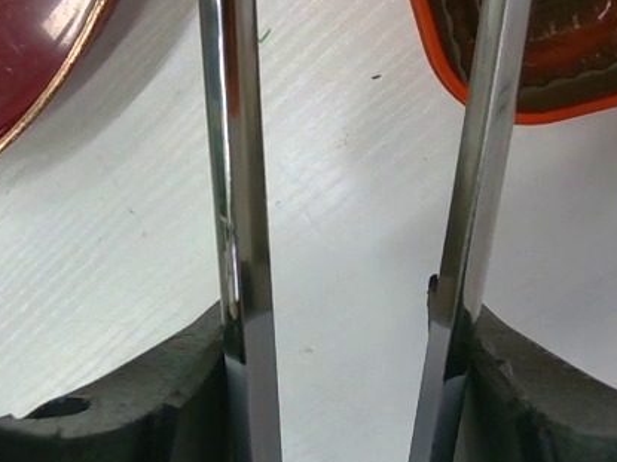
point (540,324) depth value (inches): 7.9
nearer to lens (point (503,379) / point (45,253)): point (503,379)
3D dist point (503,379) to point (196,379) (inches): 1.6
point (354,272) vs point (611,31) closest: point (611,31)
